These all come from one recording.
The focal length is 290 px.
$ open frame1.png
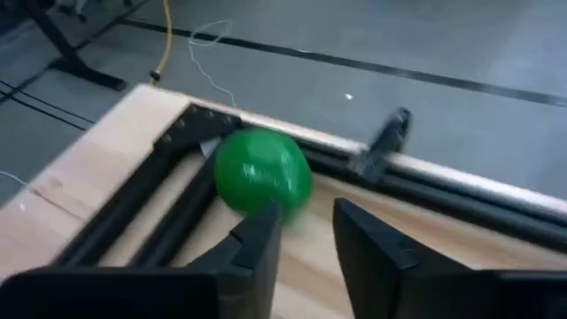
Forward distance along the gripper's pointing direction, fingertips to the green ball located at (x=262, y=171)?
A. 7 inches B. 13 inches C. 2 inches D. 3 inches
D
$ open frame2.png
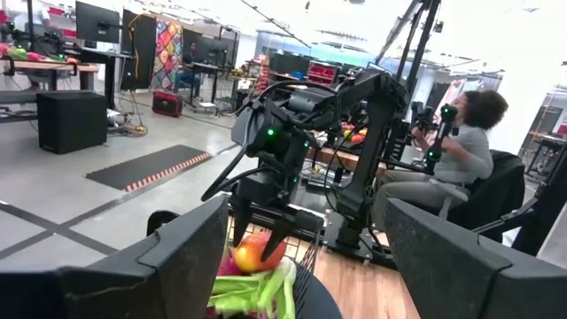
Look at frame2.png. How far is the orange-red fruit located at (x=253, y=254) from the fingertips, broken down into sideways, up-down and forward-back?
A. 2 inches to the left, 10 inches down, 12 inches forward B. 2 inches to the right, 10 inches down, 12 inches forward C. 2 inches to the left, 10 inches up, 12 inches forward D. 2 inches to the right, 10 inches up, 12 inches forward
A
